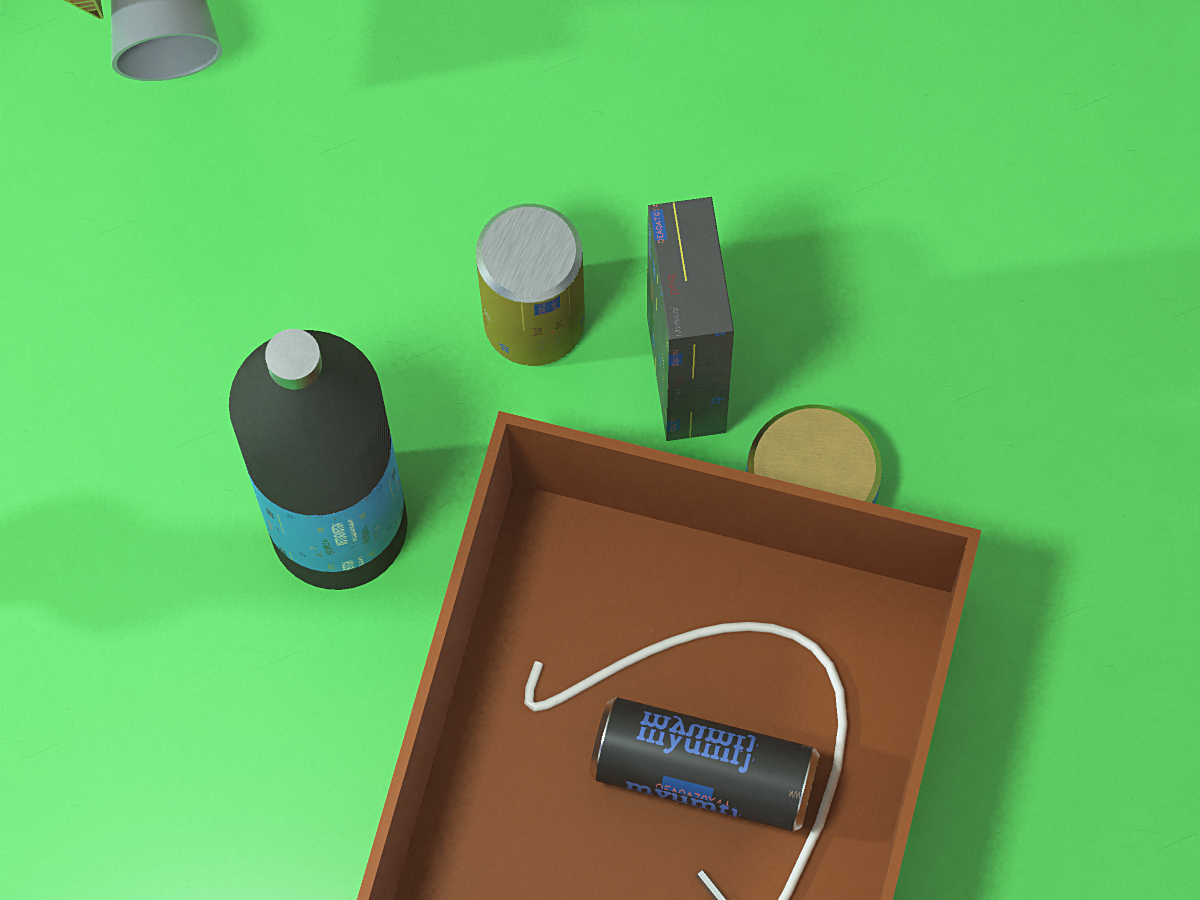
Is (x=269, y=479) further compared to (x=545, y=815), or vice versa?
(x=545, y=815)

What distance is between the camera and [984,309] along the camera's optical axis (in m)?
2.225

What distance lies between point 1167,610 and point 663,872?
0.360 m

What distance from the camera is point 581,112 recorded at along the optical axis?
7.456 ft

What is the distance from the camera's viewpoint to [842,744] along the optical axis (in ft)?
6.969

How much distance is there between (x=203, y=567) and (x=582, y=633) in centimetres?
24.5

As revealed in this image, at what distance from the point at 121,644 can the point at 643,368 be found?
14.86 inches

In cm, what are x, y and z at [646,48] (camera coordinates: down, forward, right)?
(-26.8, 228.7, 3.1)

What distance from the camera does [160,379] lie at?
2.215 m

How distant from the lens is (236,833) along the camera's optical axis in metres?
2.119

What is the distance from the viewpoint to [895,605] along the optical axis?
7.081 feet

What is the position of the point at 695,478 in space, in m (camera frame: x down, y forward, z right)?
(0.017, 2.080, 0.058)

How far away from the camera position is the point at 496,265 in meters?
2.107

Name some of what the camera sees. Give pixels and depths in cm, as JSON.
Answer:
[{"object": "can", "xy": [704, 764], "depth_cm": 207.3}]

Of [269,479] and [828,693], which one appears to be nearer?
[269,479]

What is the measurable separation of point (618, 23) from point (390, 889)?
610 millimetres

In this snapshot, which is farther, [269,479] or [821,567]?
[821,567]

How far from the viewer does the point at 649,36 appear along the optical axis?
2.290m
